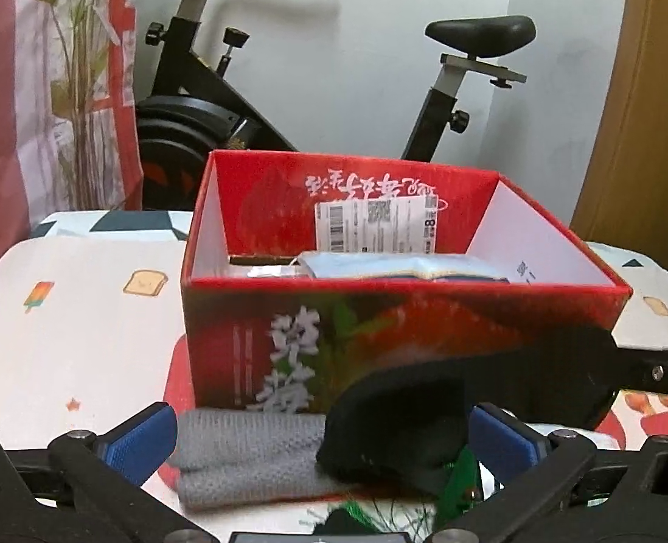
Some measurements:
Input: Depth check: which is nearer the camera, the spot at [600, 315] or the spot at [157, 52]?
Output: The spot at [600, 315]
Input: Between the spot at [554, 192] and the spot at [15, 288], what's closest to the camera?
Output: The spot at [15, 288]
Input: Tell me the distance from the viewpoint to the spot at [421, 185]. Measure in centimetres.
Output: About 45.7cm
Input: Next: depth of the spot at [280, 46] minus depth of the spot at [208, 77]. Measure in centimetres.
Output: About 22.9cm
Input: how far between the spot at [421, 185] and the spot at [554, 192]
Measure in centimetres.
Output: About 60.4cm
